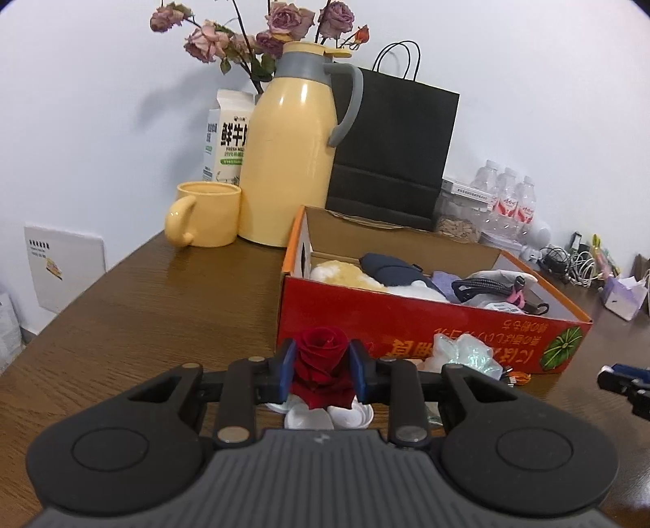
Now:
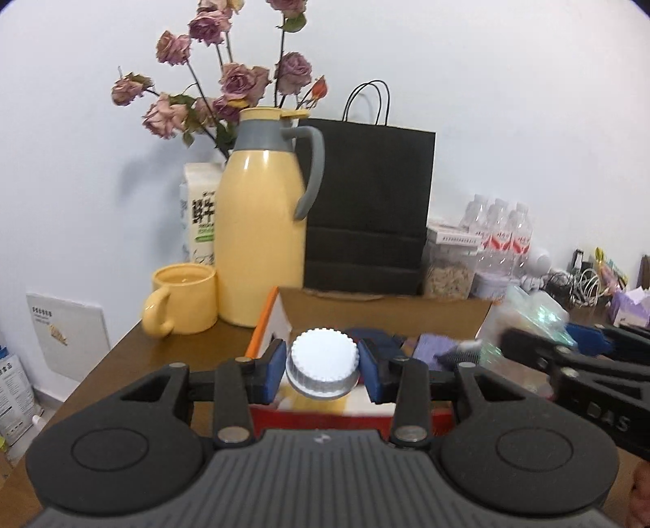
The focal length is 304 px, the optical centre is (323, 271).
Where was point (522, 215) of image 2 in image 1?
[529, 188]
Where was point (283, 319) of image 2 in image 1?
[307, 238]
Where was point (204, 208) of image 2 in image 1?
[233, 132]
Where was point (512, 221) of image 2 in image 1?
[519, 192]
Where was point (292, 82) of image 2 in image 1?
[334, 27]
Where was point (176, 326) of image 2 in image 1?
[196, 239]
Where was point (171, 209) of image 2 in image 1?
[192, 138]
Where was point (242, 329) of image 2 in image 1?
[260, 247]
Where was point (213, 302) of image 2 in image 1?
[235, 220]
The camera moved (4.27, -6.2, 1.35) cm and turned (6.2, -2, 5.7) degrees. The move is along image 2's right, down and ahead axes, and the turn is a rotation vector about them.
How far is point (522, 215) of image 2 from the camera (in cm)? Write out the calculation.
Match in image 1: (529, 188)
Lens distortion: too large to triangulate
Estimated depth ≈ 61.1 cm
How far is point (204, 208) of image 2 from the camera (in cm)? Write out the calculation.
Match in image 1: (233, 132)
Lens distortion: too large to triangulate
Estimated depth ≈ 46.4 cm
